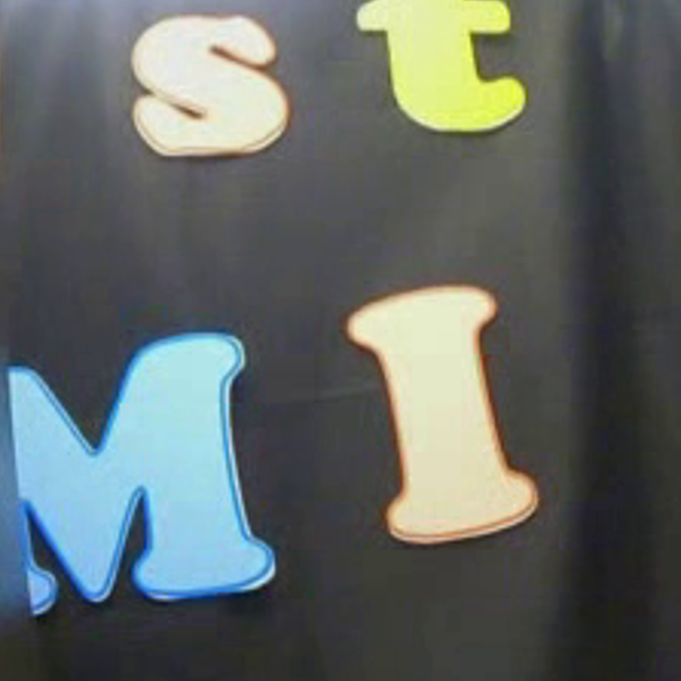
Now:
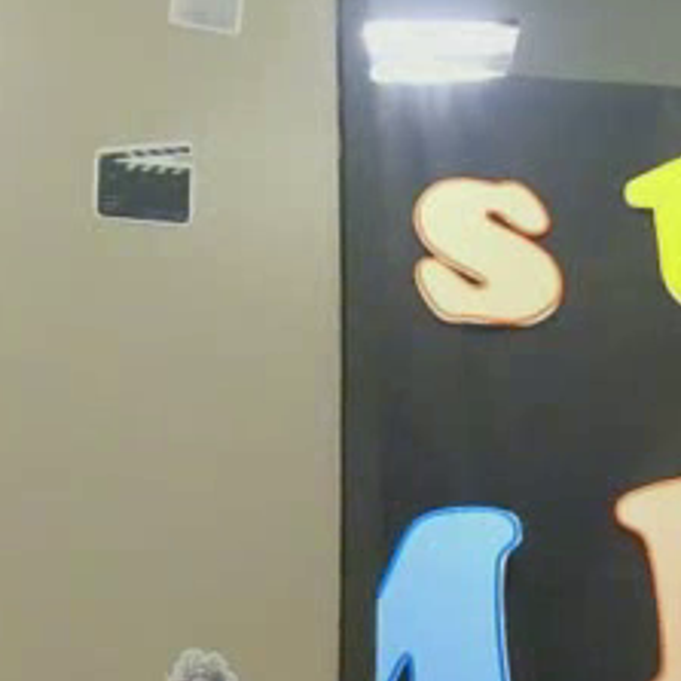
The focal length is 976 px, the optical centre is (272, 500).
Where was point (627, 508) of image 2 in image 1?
[359, 325]
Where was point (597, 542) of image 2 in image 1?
[327, 361]
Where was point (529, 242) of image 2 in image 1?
[254, 72]
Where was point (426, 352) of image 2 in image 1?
[144, 186]
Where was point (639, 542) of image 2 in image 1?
[373, 358]
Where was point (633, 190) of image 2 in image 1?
[365, 14]
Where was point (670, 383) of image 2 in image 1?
[402, 199]
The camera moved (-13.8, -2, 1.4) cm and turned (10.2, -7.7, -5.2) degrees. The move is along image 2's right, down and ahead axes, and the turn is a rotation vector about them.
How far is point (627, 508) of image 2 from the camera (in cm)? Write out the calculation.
Match in image 1: (359, 325)
Lens distortion: too large to triangulate
Depth ≈ 94.1 cm
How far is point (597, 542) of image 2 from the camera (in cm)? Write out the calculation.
Match in image 1: (327, 361)
Lens distortion: too large to triangulate
Depth ≈ 93.4 cm
